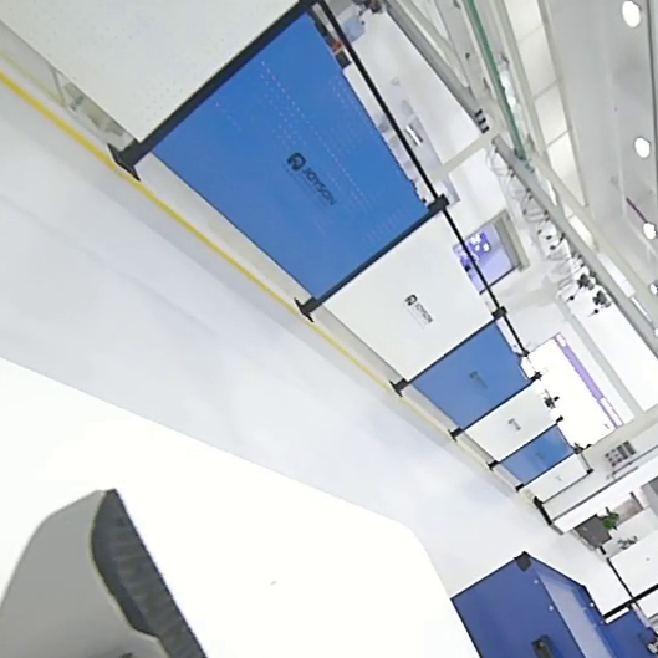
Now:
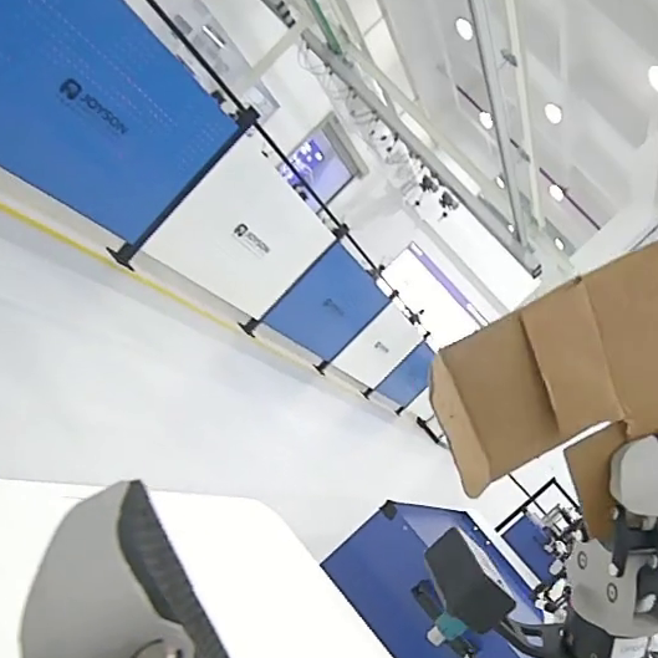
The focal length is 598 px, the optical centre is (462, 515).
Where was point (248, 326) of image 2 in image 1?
[398, 385]
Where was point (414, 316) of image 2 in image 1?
[550, 400]
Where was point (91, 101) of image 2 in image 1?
[311, 174]
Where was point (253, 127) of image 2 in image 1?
[441, 212]
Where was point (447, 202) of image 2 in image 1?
[600, 300]
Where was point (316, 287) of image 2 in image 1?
[466, 360]
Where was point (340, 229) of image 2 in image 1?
[498, 311]
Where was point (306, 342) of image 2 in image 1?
[446, 408]
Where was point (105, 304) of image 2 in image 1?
[284, 345]
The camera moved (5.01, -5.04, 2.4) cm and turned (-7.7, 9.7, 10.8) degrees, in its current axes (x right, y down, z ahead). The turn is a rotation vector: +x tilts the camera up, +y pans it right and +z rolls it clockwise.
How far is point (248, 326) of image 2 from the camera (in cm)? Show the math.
Match in image 1: (398, 385)
Lens distortion: small
Corrected for the turn = (398, 385) rotated by (7.7, -9.7, -10.8) degrees = (255, 317)
Parallax in y = 317 - 326 = -9 px, too small to triangulate
Depth ≈ 455.3 cm
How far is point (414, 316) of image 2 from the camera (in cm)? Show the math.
Match in image 1: (550, 400)
Lens distortion: small
Corrected for the turn = (550, 400) rotated by (7.7, -9.7, -10.8) degrees = (418, 310)
Parallax in y = 310 - 316 = -6 px, too small to triangulate
Depth ≈ 588.8 cm
